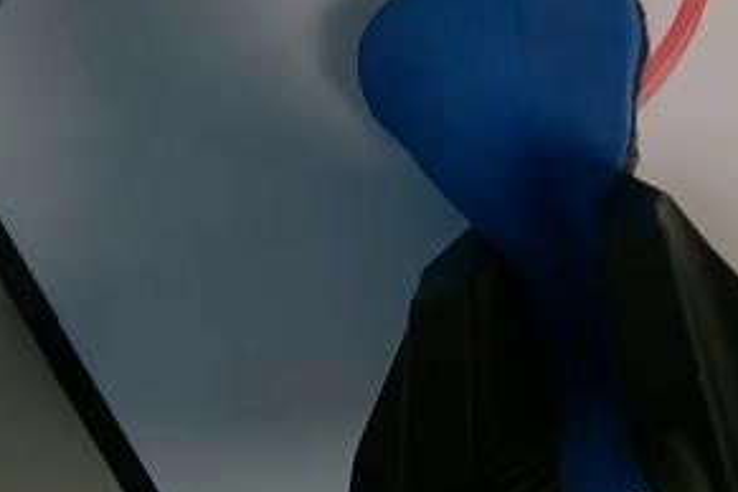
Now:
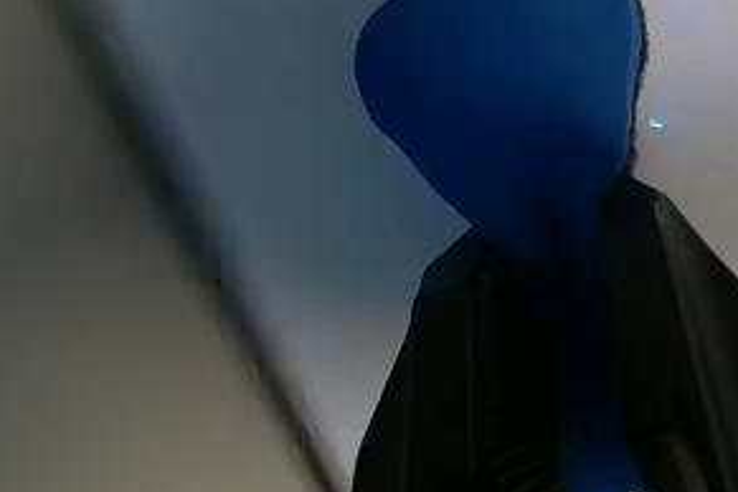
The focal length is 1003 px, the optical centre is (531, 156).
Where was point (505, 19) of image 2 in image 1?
moved
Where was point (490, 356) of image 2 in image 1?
on the gripper
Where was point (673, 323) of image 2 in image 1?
on the gripper
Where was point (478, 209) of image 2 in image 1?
on the gripper
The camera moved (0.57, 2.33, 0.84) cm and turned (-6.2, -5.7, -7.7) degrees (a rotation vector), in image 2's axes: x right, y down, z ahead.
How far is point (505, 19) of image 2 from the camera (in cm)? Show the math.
In image 1: it moved, so can't triangulate
Depth by eye ~ 12.7 cm
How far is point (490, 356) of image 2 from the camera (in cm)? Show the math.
In image 1: it moves with the camera, so can't triangulate
Depth by eye ~ 10.6 cm
